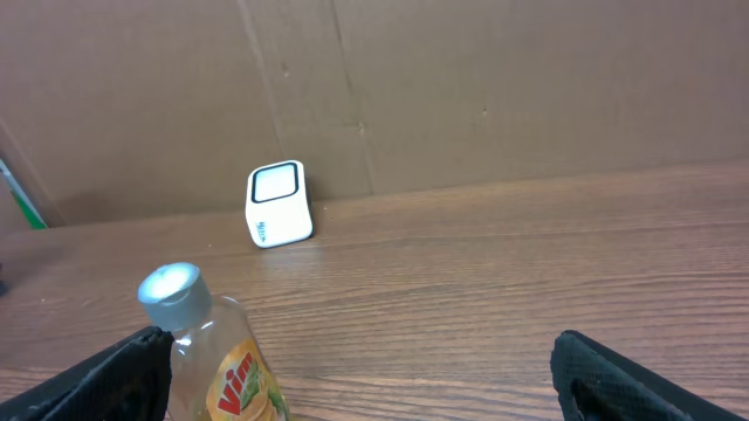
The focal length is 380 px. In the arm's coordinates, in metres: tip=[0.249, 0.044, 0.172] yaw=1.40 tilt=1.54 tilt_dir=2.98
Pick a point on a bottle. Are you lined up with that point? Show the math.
Bottle: at (225, 386)
Spot straight below the gripper: below the picture
Offset right in the picture ≈ -0.100 m
Offset up in the picture ≈ 0.072 m
Picture right, in the arm's axes = (cos(yaw), sin(yaw)) = (cos(1.40), sin(1.40)) = (0.170, 0.985)
Picture up, in the arm's axes = (-sin(yaw), cos(yaw)) = (-0.985, 0.170)
Move = offset right × picture right + offset up × picture up = -0.100 × (0.170, 0.985) + 0.072 × (-0.985, 0.170) = (-0.088, -0.086) m
Goal = tip + move = (0.249, 0.044) + (-0.088, -0.086) = (0.161, -0.042) m
Length of the move = √((-0.088)² + (-0.086)²) = 0.123 m
Lined up (within 0.02 m)? 0.123 ≥ 0.02, so no
